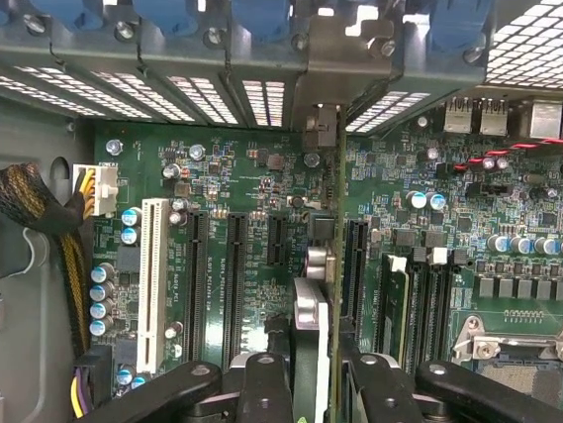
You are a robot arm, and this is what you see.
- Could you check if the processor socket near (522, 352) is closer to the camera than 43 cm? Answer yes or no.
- yes
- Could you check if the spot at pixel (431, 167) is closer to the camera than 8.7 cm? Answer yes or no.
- no
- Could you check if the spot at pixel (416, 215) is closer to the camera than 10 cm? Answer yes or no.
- no
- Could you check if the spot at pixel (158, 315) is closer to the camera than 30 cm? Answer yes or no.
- yes
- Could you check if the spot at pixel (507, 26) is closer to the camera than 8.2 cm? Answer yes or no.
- no
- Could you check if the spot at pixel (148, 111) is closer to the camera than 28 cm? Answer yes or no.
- yes
